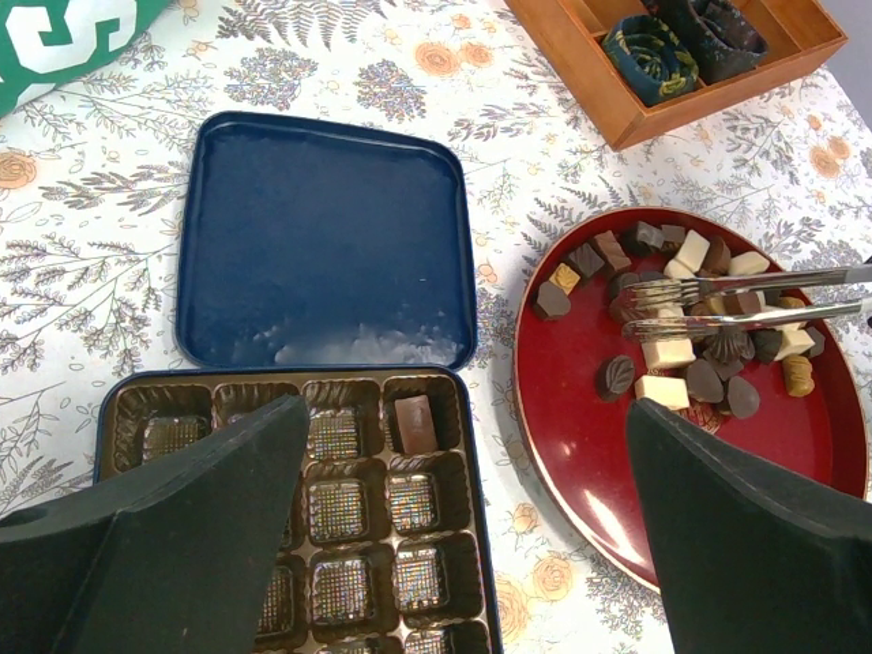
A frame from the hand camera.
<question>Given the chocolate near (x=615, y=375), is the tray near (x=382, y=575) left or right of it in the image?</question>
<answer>Left</answer>
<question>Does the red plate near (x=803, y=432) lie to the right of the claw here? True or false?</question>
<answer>True</answer>
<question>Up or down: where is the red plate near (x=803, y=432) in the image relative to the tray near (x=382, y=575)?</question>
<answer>Up</answer>
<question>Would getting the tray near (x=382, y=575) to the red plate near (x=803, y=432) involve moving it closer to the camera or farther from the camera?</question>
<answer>Farther</answer>
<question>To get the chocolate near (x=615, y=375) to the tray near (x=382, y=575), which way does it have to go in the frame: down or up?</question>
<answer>Down</answer>
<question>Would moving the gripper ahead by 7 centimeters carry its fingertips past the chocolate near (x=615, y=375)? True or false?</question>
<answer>False</answer>
